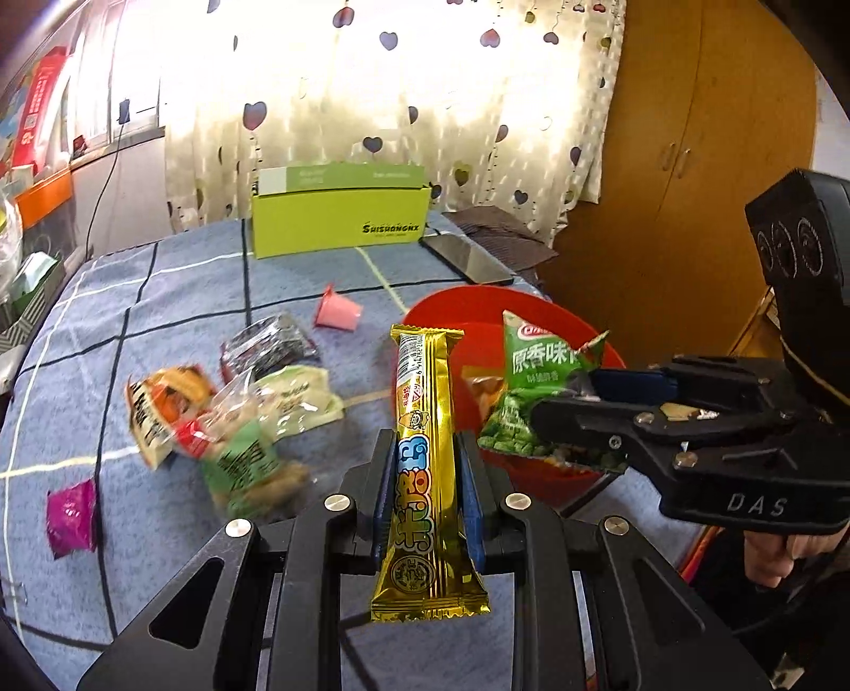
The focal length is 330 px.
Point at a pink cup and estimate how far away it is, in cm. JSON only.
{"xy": [338, 314], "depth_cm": 30.7}
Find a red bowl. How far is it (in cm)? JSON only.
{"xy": [452, 309], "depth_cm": 32.6}
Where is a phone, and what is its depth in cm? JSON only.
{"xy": [465, 258], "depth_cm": 48.1}
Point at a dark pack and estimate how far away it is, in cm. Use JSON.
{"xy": [269, 348], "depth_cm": 26.0}
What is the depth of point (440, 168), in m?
0.78
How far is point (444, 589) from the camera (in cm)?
8.1
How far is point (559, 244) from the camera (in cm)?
106.1
